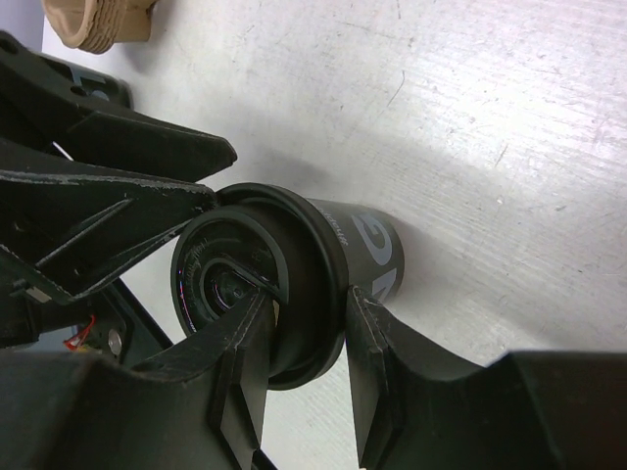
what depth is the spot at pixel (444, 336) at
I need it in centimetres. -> About 21.0cm from the camera.
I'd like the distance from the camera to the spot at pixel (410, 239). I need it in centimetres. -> The camera is 21.8cm from the spot at pixel (410, 239).
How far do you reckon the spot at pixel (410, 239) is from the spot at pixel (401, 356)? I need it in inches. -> Roughly 5.8in in a straight line.
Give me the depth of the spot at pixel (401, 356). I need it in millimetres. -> That's 78mm.
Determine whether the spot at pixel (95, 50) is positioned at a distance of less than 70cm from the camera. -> Yes.
